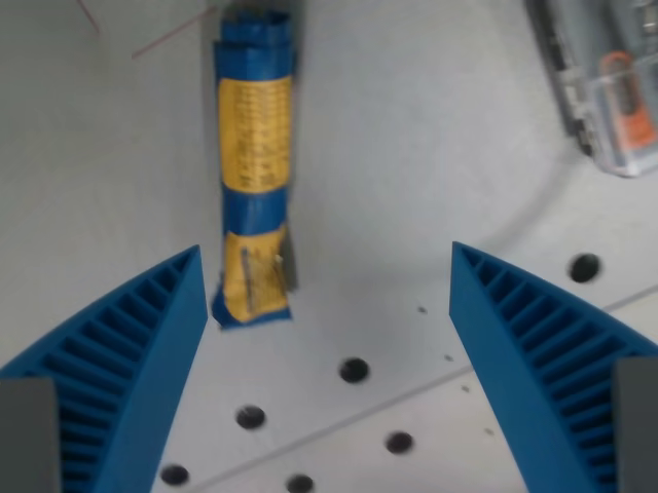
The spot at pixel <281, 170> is 29 mm above the table.
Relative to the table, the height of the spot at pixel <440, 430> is 0 mm.
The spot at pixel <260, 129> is 34 mm above the table.
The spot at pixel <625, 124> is 19 mm above the table.
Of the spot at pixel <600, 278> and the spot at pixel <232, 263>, the spot at pixel <600, 278> is lower.
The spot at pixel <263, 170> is 34 mm above the table.
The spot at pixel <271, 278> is 28 mm above the table.
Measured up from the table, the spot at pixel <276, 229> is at 29 mm.
